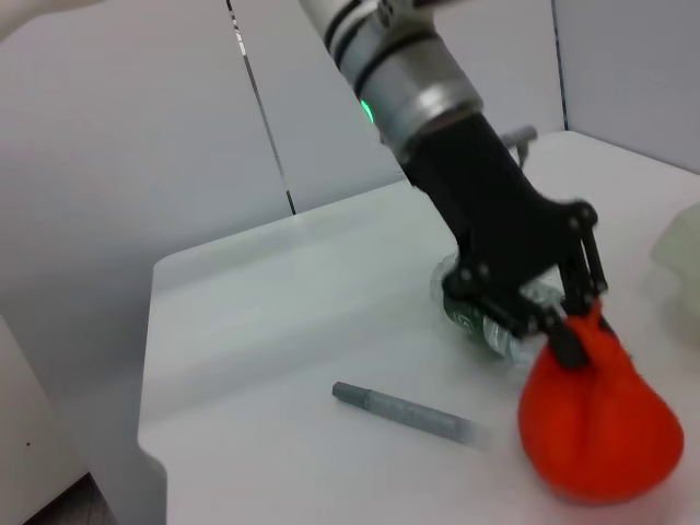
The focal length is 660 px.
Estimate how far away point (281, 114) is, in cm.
85.4
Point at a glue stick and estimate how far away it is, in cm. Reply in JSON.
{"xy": [405, 411], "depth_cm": 45.9}
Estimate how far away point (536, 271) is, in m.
0.36
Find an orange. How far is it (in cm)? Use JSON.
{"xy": [601, 424], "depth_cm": 33.7}
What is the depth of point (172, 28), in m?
0.78
